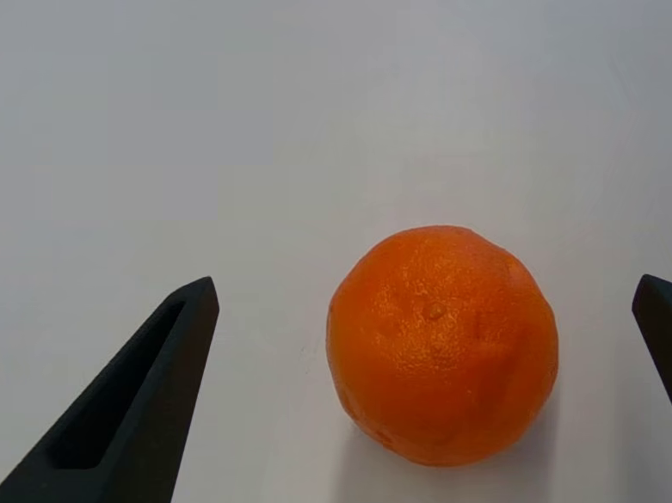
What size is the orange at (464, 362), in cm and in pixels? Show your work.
Real size: about 7.0 cm
Opposite edges: (347, 275), (536, 416)
Size in pixels = sqrt((536 - 347)^2 + (416 - 275)^2) = 236 px
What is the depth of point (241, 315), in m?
0.243
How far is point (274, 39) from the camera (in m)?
0.306
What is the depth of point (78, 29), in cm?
33.4
